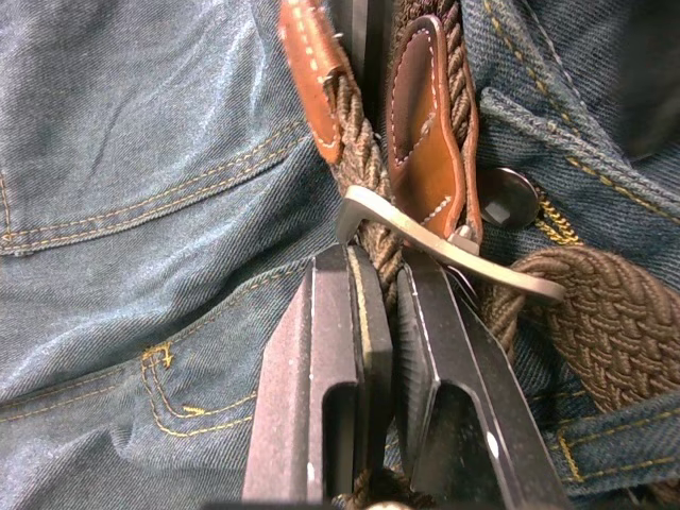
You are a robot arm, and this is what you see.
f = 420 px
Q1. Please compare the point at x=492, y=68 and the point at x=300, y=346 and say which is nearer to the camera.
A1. The point at x=300, y=346

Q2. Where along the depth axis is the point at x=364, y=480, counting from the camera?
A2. ~6.6 cm

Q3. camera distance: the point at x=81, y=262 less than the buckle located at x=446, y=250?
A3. No

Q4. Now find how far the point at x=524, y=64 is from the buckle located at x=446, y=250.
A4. ~4.4 cm

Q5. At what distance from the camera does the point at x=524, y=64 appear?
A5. ~8.4 cm

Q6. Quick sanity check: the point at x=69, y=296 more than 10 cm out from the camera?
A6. Yes

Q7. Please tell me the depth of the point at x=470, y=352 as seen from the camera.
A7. ~6.1 cm

